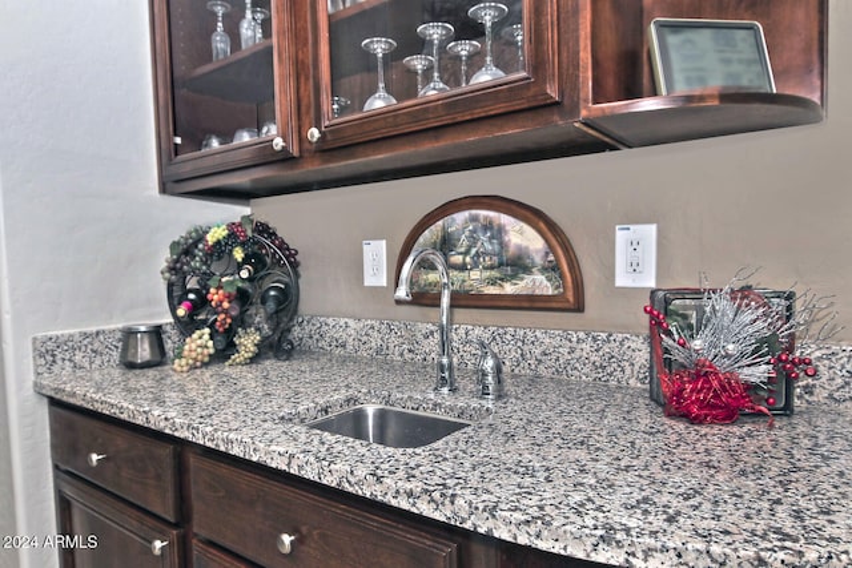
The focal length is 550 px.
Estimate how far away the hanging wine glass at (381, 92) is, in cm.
109.8
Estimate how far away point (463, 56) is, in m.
0.99
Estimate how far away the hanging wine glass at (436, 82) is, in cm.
103.8
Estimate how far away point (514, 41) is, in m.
0.89
